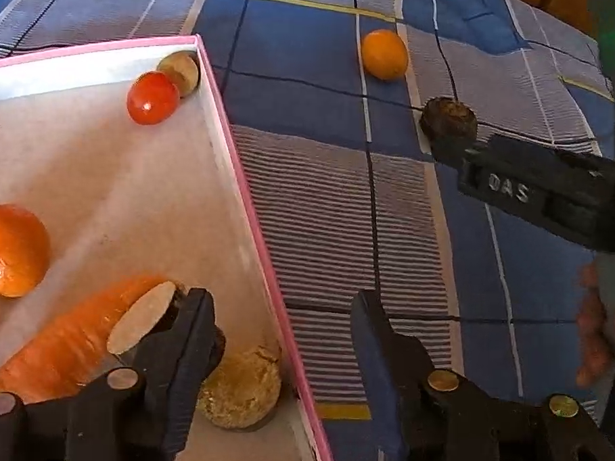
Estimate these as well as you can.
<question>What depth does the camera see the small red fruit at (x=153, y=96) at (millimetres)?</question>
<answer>217 mm.</answer>
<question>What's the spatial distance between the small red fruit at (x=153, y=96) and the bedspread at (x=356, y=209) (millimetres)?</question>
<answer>127 mm.</answer>
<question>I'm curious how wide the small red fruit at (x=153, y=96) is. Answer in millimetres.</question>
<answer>31 mm.</answer>
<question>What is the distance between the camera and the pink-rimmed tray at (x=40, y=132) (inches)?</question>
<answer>8.4 in.</answer>
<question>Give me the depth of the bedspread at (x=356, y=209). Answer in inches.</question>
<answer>8.8 in.</answer>
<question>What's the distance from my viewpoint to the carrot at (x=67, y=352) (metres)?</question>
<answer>0.129 m.</answer>
